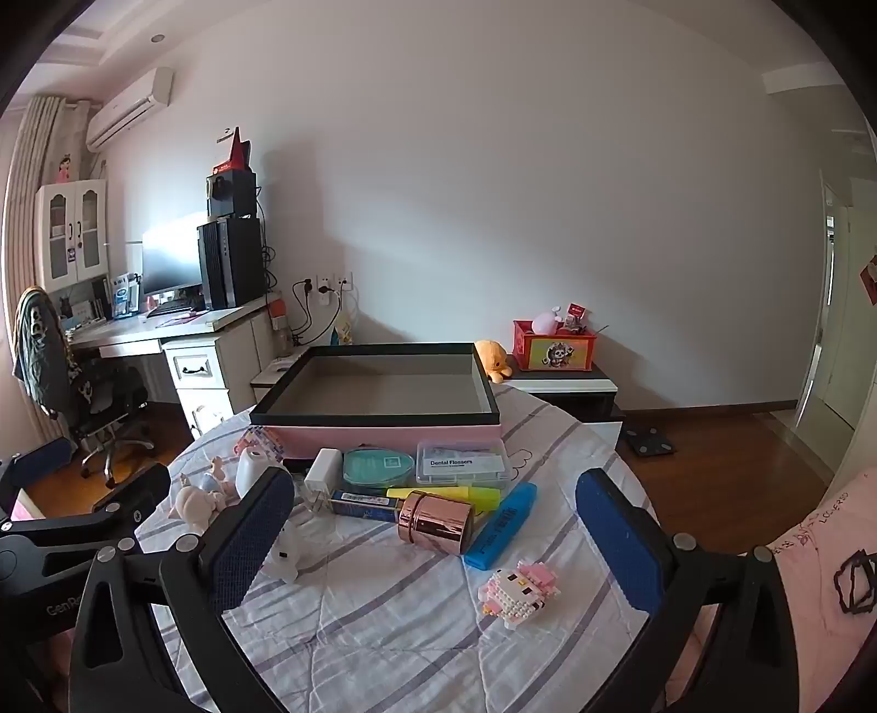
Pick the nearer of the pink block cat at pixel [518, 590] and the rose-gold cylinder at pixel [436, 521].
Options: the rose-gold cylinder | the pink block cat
the pink block cat
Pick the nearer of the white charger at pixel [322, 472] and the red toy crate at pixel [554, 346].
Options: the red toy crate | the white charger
the white charger
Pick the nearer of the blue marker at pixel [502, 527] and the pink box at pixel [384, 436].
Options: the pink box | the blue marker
the blue marker
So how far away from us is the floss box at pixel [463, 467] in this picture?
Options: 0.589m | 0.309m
0.309m
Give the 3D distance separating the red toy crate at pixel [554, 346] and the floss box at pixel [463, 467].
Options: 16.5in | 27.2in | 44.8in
44.8in
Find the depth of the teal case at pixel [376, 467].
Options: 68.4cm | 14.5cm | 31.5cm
31.5cm
